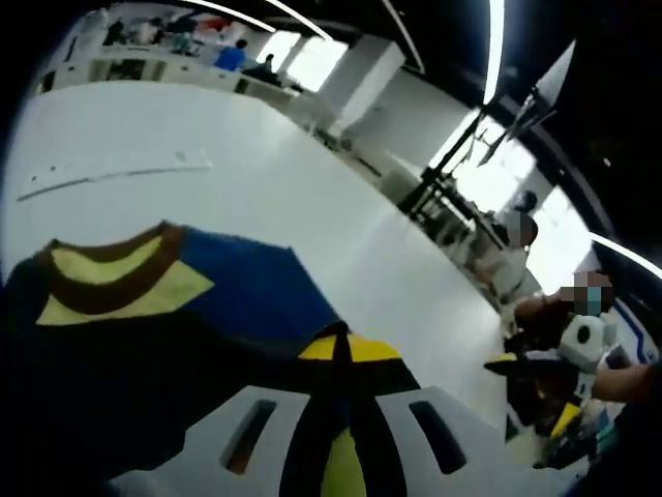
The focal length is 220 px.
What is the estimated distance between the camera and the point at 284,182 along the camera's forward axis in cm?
32.0

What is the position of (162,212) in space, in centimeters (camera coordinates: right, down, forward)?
(-16.0, -2.7, 15.0)

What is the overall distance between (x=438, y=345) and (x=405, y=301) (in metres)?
0.072

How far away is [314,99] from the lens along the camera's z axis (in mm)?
2015

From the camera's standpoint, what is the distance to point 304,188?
0.341 m

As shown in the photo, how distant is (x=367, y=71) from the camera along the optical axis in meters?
3.005

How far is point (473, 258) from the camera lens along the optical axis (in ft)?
4.537

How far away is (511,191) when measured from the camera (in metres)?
3.144

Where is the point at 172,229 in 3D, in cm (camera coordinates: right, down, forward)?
(-13.1, -1.1, 13.5)

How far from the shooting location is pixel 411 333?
0.733 feet

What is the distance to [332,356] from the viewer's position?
0.284 feet

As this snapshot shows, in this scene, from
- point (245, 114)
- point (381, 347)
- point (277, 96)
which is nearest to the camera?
point (381, 347)

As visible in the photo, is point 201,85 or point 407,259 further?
point 201,85

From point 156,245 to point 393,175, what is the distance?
2.011m

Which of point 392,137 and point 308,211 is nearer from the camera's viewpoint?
point 308,211

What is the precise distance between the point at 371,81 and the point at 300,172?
4.060 meters

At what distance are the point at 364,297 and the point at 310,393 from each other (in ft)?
0.568
